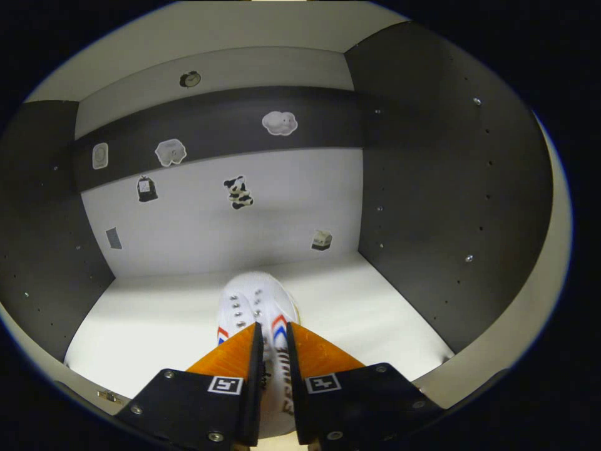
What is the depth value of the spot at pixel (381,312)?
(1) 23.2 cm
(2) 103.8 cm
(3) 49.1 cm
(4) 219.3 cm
(1) 23.2 cm
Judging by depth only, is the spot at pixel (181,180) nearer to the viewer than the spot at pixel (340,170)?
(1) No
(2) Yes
(2) Yes
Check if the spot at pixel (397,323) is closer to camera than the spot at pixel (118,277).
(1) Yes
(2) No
(1) Yes
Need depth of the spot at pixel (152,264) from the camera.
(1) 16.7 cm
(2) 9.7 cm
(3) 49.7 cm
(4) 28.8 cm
(4) 28.8 cm
